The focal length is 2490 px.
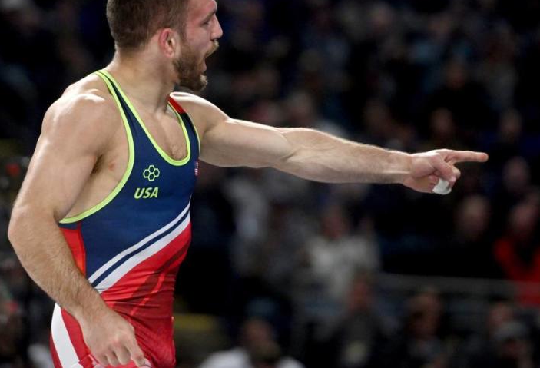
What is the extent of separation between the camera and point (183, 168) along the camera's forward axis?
10236 millimetres

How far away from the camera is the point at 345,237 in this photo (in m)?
23.9

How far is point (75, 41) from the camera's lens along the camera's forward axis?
1019 inches

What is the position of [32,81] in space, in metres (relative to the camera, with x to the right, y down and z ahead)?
(-2.45, -1.06, 25.74)

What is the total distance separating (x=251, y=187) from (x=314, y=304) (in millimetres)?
2152

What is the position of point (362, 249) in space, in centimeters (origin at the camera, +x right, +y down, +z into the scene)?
(89, 63, 2395)

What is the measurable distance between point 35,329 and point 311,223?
507cm

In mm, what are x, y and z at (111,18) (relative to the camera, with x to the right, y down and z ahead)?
(-648, -676, 10203)

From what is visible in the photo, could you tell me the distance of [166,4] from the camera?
1008cm

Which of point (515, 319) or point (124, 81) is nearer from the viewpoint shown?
point (124, 81)

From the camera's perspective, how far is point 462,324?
23951 mm

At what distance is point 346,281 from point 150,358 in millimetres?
13380

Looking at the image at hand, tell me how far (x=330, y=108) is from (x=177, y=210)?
18.1m

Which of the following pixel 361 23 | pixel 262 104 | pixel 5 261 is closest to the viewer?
pixel 5 261

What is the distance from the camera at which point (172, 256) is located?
1032cm

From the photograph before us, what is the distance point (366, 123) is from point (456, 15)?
4.40 metres

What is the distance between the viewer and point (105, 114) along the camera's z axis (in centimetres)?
965

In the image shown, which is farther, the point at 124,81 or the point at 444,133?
the point at 444,133

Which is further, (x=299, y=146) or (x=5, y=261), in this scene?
(x=5, y=261)

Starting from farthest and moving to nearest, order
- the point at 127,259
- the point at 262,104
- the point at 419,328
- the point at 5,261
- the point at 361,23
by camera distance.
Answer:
1. the point at 361,23
2. the point at 262,104
3. the point at 419,328
4. the point at 5,261
5. the point at 127,259

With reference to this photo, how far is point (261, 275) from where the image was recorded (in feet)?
75.3

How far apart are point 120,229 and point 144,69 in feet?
2.40

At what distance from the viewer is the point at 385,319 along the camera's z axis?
22.1m
